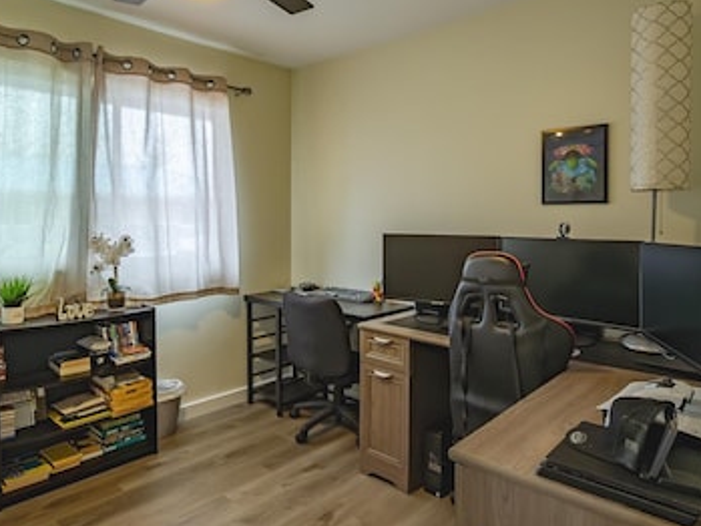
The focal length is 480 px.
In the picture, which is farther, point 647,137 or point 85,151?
point 85,151

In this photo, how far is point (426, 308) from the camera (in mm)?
3034

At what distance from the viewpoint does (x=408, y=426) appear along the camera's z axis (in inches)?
99.3

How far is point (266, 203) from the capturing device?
3799 millimetres

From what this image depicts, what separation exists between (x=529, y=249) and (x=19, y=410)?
2733 mm

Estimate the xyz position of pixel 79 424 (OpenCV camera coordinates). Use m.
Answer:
(-1.46, 0.85, 2.58)

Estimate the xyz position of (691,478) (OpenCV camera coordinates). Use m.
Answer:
(0.71, 0.45, 1.11)

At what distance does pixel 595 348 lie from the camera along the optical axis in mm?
2316

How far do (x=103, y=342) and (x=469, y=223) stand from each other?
7.40 feet

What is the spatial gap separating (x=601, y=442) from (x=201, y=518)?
5.98 feet

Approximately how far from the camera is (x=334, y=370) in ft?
9.59

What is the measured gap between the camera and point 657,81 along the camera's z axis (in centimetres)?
201

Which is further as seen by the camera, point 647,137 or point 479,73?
point 479,73

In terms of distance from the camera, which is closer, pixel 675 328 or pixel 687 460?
pixel 687 460

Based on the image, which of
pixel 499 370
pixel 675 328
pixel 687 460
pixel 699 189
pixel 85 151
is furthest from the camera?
pixel 85 151

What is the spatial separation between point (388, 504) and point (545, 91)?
2.30 meters

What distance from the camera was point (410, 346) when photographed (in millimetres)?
2490

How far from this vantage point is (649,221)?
240 cm

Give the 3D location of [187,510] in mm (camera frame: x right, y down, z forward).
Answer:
(-787, 1164, 2372)

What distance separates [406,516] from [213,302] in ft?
6.27

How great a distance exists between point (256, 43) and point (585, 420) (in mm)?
2985

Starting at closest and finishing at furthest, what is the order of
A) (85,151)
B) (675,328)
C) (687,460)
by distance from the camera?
(687,460)
(675,328)
(85,151)

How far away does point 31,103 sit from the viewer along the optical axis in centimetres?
242
